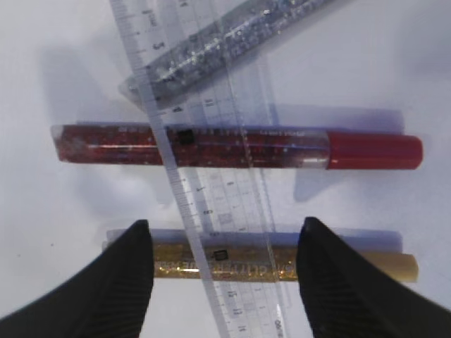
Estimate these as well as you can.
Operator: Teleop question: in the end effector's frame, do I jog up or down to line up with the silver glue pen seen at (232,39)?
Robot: Up
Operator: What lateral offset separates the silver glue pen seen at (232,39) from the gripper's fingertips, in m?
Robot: Right by 0.003 metres
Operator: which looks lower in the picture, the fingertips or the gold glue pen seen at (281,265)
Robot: The gold glue pen seen at (281,265)
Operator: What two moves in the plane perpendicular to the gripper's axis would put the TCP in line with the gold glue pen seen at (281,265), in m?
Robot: Right by 0.024 metres; down by 0.027 metres
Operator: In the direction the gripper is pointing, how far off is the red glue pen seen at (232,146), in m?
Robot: About 0.013 metres
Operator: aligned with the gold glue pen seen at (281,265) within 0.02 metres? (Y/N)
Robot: N
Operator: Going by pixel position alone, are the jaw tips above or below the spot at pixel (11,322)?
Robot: Above
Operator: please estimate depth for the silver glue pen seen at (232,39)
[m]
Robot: About 0.109 metres
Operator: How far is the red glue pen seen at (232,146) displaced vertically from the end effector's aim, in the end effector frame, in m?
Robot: Up by 0.025 metres
